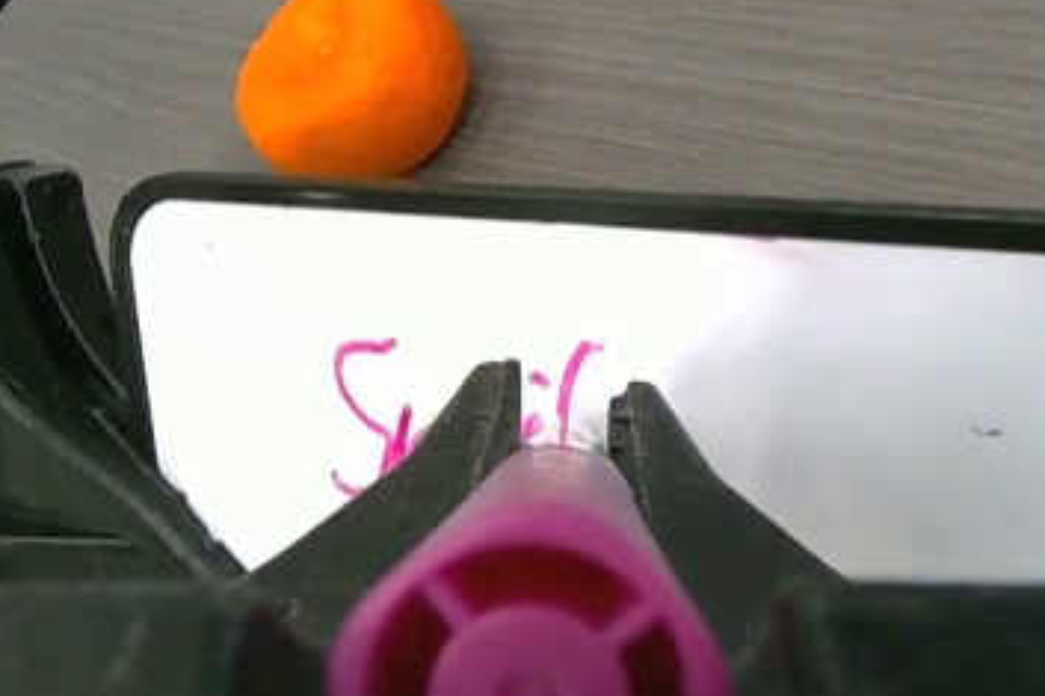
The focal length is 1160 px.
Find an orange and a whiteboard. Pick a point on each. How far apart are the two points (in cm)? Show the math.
Orange: at (353, 81), depth ≈ 38.2 cm
Whiteboard: at (972, 416), depth ≈ 16.7 cm
Gap in the image plane ≈ 15.6 cm
Depth gap = 38.2 - 16.7 = 21.5 cm
Total distance = sqrt(gap in the image plane^2 + depth gap^2) = sqrt(15.6^2 + 21.5^2) = 26.6 cm
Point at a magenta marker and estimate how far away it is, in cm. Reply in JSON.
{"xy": [531, 682], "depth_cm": 5.0}
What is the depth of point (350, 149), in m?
0.39
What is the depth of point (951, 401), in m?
0.17
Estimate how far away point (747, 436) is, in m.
0.19
